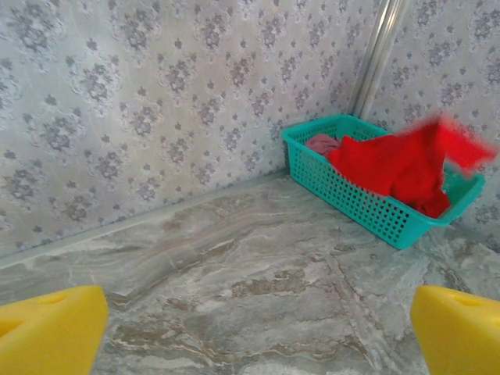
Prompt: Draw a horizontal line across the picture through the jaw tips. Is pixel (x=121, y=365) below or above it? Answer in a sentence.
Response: Pixel (x=121, y=365) appears below the jaw tips in the picture.

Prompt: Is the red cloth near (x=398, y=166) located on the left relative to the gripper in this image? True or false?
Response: false

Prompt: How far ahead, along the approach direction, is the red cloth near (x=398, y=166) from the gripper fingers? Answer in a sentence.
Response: The forward offset of the red cloth near (x=398, y=166) from the gripper's fingertips along the tool axis is 0.368 metres.

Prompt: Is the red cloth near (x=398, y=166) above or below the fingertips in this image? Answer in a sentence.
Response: The red cloth near (x=398, y=166) appears above the fingertips in the image.

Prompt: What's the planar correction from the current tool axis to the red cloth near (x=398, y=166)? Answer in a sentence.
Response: Aligning the claw with the red cloth near (x=398, y=166) in the gripper's own frame takes 0.215 metres to the right and 0.098 metres down.

